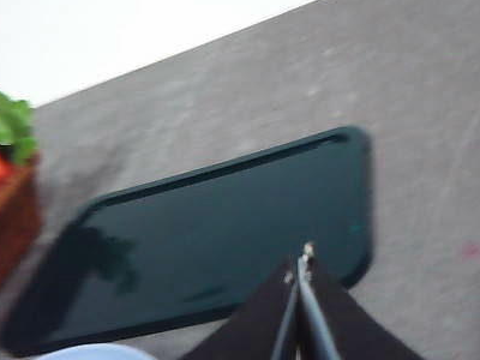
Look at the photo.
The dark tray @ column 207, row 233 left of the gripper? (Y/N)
Y
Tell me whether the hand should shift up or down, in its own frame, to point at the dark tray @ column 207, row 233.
down
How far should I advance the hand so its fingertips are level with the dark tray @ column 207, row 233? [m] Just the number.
0.234
